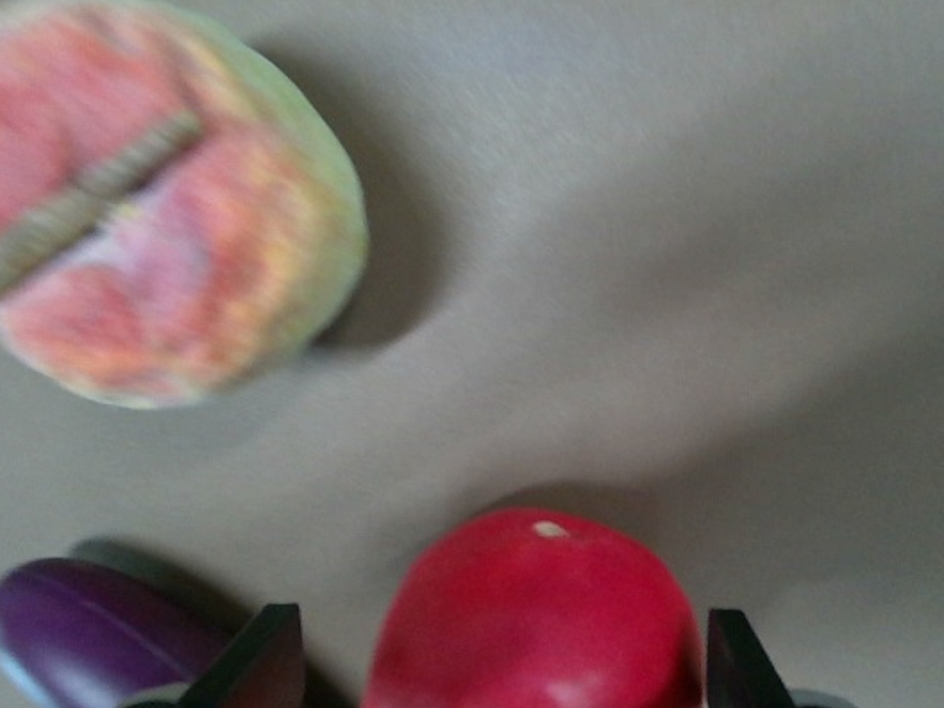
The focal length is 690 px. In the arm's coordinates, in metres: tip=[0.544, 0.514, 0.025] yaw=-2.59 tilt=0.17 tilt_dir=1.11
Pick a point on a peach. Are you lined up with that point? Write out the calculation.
Peach: at (172, 217)
Where the gripper would land: (511, 622)
Offset right in the image ~ -0.050 m
Offset up in the image ~ 0.094 m
Image right, in the arm's axes = (cos(yaw), sin(yaw)) = (cos(-2.59), sin(-2.59)) = (-0.852, -0.524)
Image up, in the arm's axes = (-sin(yaw), cos(yaw)) = (0.524, -0.852)
Move = offset right * image right + offset up * image up = -0.050 * (-0.852, -0.524) + 0.094 * (0.524, -0.852) = (0.092, -0.054) m
Target = tip + move = (0.544, 0.514) + (0.092, -0.054) = (0.636, 0.460) m
Length of the move = sqrt(0.092**2 + (-0.054)**2) = 0.107 m
Lined up (within 0.02 m)? 0.107 >= 0.02, so no
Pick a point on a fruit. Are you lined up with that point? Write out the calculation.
Fruit: at (535, 671)
Where the gripper would land: (511, 622)
Offset right in the image ~ 0.012 m
Offset up in the image ~ 0.014 m (measured parallel to the ground, though from here the point appears below the landing spot)
Image right, in the arm's axes = (cos(yaw), sin(yaw)) = (cos(-2.59), sin(-2.59)) = (-0.852, -0.524)
Image up, in the arm's axes = (-sin(yaw), cos(yaw)) = (0.524, -0.852)
Move = offset right * image right + offset up * image up = 0.012 * (-0.852, -0.524) + 0.014 * (0.524, -0.852) = (-0.003, -0.018) m
Target = tip + move = (0.544, 0.514) + (-0.003, -0.018) = (0.541, 0.496) m
Length of the move = sqrt((-0.003)**2 + (-0.018)**2) = 0.018 m
Lined up (within 0.02 m)? 0.018 < 0.02, so yes
